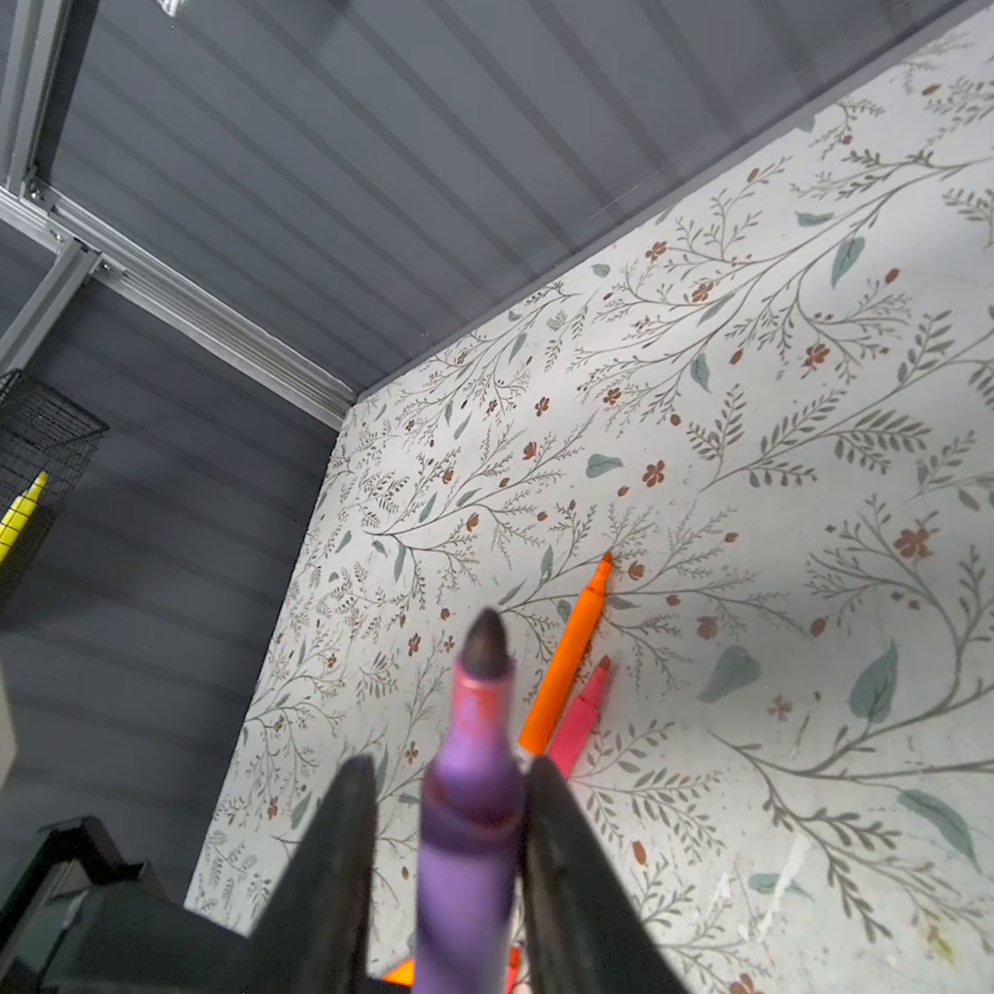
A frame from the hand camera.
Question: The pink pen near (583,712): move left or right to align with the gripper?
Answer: left

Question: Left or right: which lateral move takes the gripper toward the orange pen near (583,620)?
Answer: right

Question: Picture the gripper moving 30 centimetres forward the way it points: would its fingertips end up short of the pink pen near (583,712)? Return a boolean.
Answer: false

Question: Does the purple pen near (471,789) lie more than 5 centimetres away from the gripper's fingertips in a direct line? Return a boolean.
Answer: false

